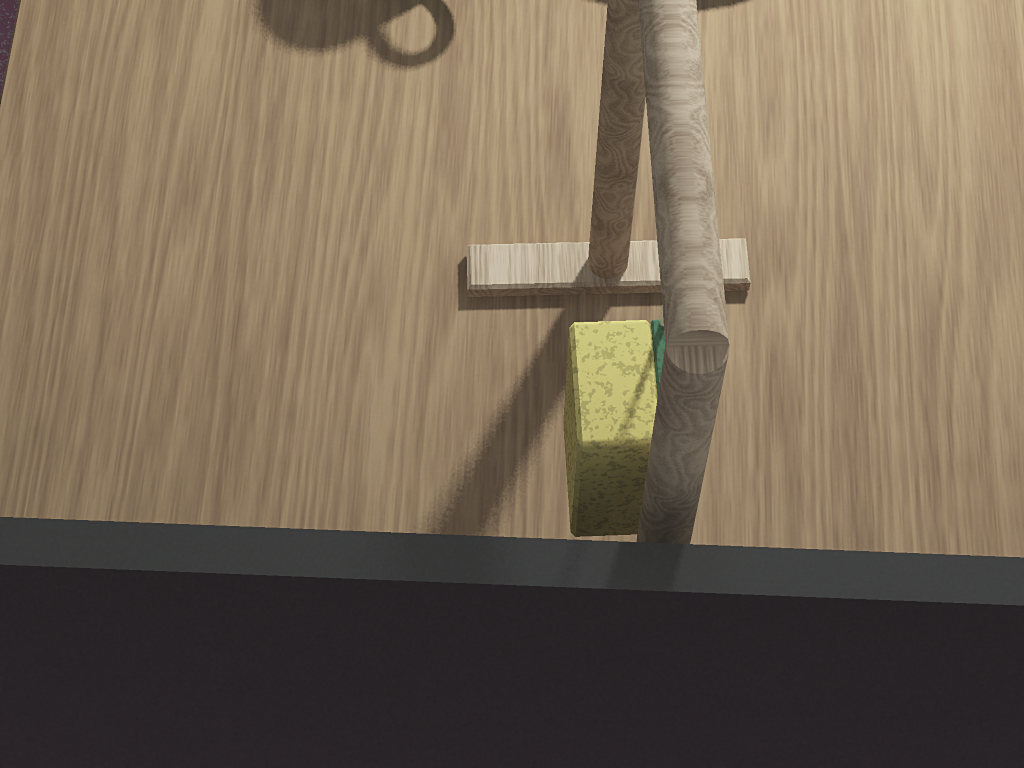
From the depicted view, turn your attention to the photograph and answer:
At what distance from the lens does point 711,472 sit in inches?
44.15

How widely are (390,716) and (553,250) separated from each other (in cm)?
34.8

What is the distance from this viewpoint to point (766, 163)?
1220 millimetres

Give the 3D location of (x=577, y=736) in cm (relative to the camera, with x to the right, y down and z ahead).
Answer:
(3.0, 15.9, 93.3)

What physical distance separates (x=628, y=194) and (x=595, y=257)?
66mm

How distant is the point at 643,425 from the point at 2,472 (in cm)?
43.4

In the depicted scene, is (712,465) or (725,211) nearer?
(712,465)

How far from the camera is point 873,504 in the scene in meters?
1.113

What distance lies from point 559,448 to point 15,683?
345mm

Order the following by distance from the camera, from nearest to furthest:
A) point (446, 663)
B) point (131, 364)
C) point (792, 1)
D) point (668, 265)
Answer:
1. point (668, 265)
2. point (446, 663)
3. point (131, 364)
4. point (792, 1)

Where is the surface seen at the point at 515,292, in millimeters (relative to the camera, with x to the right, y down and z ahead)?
(2, -52, 1169)

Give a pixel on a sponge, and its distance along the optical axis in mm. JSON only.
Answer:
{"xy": [610, 422], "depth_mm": 836}

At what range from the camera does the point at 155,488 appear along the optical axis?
3.654 ft

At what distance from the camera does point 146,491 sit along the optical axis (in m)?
1.113

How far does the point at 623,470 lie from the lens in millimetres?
852

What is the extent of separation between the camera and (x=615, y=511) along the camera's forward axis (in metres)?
0.887

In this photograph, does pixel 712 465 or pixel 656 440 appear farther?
pixel 712 465

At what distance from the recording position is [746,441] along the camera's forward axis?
1.131 m
